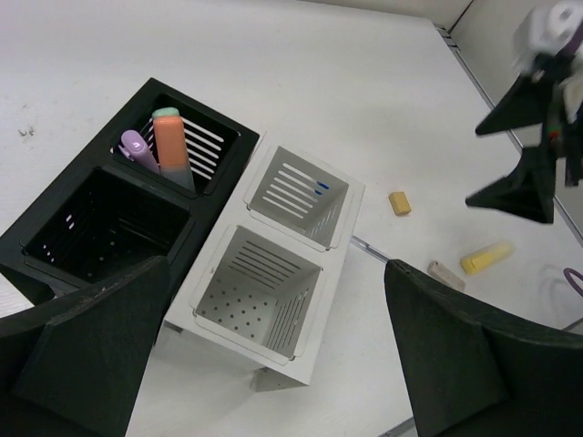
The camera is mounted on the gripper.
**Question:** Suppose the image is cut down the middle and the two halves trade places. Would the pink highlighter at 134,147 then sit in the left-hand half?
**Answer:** no

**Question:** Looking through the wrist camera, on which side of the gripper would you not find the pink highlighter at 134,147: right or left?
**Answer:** right

